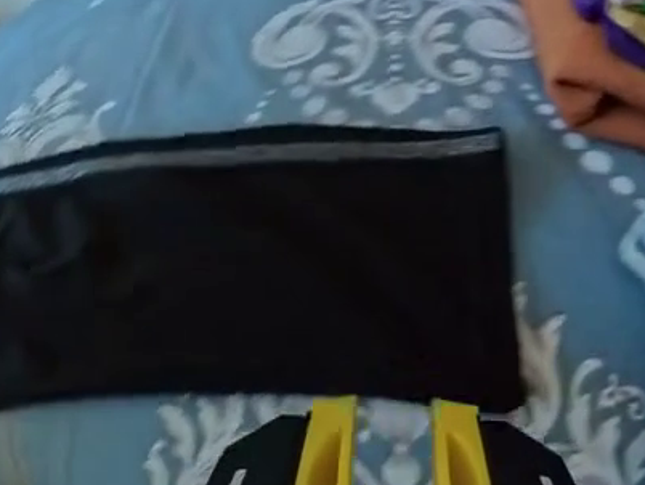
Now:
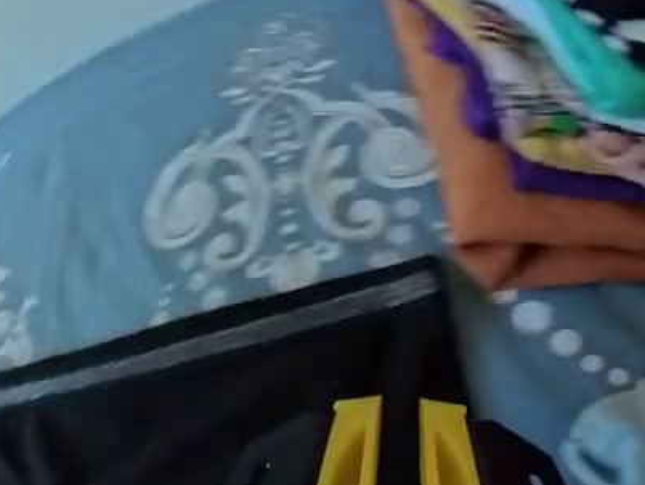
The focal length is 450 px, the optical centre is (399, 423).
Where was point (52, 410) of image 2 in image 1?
[118, 180]
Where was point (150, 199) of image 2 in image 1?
[260, 32]
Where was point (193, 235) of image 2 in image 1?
[300, 60]
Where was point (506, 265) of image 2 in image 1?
[587, 109]
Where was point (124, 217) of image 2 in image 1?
[229, 42]
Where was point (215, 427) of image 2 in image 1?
[300, 193]
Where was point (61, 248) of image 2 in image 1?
[155, 62]
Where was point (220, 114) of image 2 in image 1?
out of view
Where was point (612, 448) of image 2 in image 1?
out of view
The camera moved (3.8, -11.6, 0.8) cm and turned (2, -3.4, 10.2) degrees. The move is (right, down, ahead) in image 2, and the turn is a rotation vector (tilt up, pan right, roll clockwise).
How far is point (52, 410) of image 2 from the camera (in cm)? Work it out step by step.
In image 1: (118, 180)
Lens distortion: too large to triangulate
Depth by eye ≈ 26.5 cm
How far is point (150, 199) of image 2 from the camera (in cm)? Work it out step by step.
In image 1: (260, 32)
Lens distortion: too large to triangulate
Depth by eye ≈ 28.8 cm
